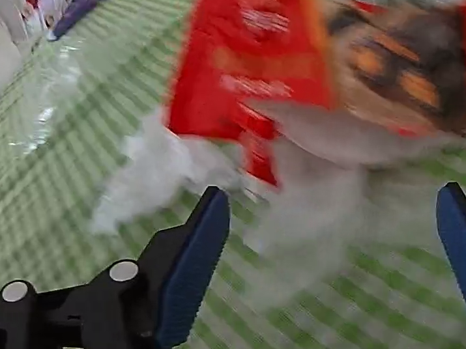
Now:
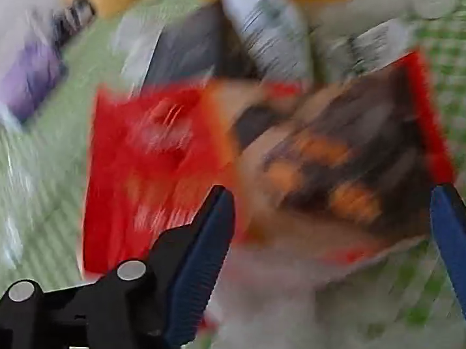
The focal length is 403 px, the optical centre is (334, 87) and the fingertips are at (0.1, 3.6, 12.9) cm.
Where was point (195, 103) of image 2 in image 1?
out of view
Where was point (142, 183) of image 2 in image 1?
[232, 54]
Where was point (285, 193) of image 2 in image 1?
[366, 69]
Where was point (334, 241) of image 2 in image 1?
[399, 115]
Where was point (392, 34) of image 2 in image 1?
out of view
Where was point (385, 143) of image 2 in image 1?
[446, 55]
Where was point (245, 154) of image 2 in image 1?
[335, 35]
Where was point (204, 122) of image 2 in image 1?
[301, 11]
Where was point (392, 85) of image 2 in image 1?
[452, 17]
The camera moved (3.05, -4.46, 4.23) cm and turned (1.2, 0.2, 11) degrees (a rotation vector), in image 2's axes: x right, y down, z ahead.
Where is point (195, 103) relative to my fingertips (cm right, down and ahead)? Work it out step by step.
Same point in image 1: out of view, so can't triangulate
Depth ≈ 17.0 cm
Right of the camera ≈ -6.1 cm
Down from the camera ≈ 0.7 cm
Offset = (right, down, depth) - fingertips = (-6.1, 0.7, 17.0) - (0.1, 3.6, 12.9) = (-6.2, -2.9, 4.1) cm
Would closing now pinch that exact spot? no
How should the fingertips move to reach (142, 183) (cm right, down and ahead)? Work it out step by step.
Same point in image 1: (232, 54)
Lens distortion: too large to triangulate
Depth ≈ 15.8 cm
Right of the camera ≈ -8.4 cm
Down from the camera ≈ 4.2 cm
Offset = (right, down, depth) - fingertips = (-8.4, 4.2, 15.8) - (0.1, 3.6, 12.9) = (-8.5, 0.6, 2.9) cm
Would closing now pinch that exact spot? no
